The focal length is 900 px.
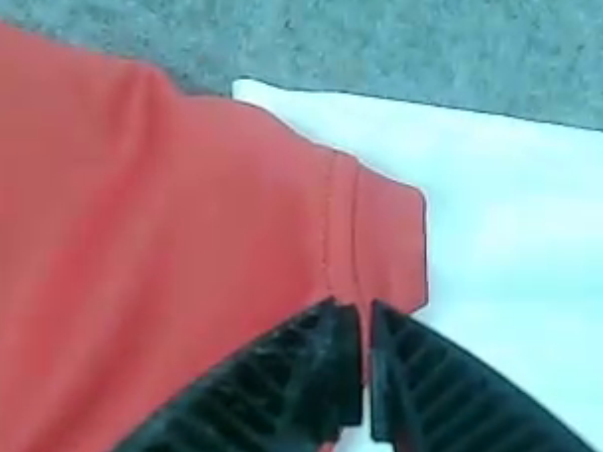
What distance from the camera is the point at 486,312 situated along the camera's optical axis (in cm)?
27.5

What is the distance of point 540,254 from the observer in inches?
10.93

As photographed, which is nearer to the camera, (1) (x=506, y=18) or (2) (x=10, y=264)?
(2) (x=10, y=264)

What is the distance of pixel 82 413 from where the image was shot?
253 mm

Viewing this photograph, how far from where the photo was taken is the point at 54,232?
0.26 meters

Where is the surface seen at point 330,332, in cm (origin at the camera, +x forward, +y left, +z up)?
(12.7, -0.4, -1.5)

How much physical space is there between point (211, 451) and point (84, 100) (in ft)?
0.60

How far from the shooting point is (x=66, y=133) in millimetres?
265

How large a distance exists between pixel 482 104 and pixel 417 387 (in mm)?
208

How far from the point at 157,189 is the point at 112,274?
27 mm

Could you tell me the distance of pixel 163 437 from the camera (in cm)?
10.4

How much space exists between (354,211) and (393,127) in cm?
3.9

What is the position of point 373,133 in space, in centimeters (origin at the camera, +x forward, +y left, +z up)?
(28.4, -2.3, 2.9)

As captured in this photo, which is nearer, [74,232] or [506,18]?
[74,232]

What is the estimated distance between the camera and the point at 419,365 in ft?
0.39

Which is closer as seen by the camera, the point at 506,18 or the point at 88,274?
the point at 88,274

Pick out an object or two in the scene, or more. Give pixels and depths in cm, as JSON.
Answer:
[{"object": "folded white shirt", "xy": [590, 280], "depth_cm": 27.7}]

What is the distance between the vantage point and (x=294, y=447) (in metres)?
0.11
